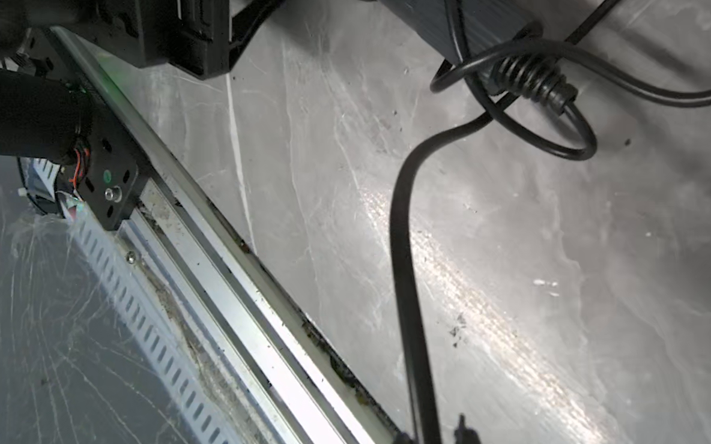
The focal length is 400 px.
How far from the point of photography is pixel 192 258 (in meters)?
0.34

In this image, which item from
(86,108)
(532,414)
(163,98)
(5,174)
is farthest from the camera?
(5,174)

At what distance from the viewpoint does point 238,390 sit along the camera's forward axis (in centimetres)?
31.4

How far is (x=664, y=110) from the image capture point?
0.16 meters

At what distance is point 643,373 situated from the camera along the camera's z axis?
6.63 inches

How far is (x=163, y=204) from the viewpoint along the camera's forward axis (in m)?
0.36

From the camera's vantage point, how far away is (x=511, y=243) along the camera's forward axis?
0.662 ft

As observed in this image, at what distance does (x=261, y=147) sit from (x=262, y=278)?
87 millimetres

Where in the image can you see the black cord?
(406, 260)

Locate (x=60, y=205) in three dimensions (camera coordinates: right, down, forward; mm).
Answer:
(-277, -15, 444)

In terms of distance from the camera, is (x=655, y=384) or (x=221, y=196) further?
(x=221, y=196)

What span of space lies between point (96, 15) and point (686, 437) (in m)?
0.33

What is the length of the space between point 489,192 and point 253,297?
18.6 cm

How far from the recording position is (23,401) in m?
0.50

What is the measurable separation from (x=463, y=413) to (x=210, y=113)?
0.878 ft

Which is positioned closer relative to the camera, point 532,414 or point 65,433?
point 532,414

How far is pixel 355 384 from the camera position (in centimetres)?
26.1

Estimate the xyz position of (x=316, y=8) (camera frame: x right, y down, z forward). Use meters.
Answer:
(-0.022, -0.128, 0.269)
